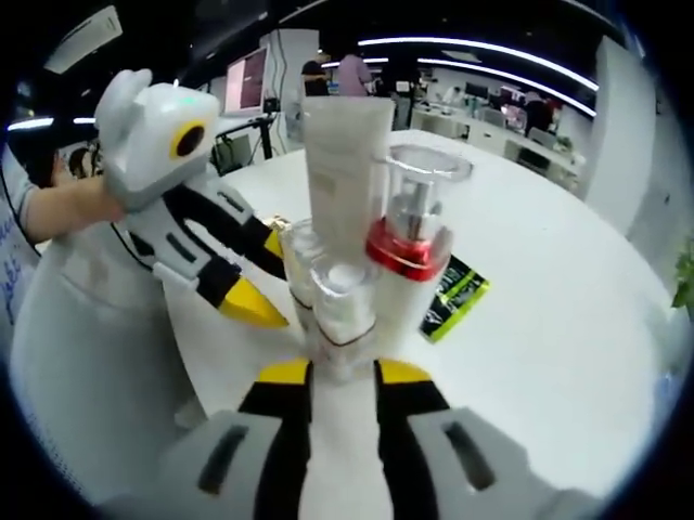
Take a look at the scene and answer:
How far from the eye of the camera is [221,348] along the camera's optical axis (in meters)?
0.189

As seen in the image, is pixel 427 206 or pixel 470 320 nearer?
pixel 427 206

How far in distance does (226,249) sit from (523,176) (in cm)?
90.7

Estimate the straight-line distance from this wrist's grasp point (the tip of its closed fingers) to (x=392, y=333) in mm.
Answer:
20

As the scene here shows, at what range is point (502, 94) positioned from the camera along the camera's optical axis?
8.817 feet

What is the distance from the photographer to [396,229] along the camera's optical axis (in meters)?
0.097

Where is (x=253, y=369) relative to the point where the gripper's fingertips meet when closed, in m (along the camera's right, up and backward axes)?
(-0.094, -0.044, -0.048)

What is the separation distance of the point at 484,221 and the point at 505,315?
0.671 ft

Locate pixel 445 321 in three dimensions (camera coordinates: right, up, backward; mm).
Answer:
(101, -63, -210)

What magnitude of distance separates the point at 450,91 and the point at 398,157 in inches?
212.22

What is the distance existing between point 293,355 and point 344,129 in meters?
0.181

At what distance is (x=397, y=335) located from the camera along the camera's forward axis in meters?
0.131

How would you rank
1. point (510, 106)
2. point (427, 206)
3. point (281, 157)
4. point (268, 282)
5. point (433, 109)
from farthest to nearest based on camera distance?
point (510, 106) → point (433, 109) → point (281, 157) → point (268, 282) → point (427, 206)

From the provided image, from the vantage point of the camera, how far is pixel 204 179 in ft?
0.478

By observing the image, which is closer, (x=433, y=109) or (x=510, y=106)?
(x=433, y=109)

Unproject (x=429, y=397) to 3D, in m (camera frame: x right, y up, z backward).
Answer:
(0.031, -0.051, -0.069)

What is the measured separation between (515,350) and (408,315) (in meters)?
0.168

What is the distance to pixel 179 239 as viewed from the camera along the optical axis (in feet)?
0.380

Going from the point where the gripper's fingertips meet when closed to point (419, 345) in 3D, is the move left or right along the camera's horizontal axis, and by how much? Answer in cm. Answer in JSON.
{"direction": "right", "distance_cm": 5.7}

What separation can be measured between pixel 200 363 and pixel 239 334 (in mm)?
54

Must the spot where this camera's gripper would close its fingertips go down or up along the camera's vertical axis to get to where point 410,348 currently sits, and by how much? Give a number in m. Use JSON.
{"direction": "down", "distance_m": 0.026}

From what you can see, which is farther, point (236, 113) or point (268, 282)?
point (236, 113)

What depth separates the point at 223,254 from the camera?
11.52 inches

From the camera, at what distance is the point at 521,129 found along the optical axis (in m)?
2.603

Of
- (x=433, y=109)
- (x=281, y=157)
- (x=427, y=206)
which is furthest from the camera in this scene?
(x=433, y=109)

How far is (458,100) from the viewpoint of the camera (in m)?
3.541

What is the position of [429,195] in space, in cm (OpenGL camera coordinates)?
(3.2, 2.4, -8.1)
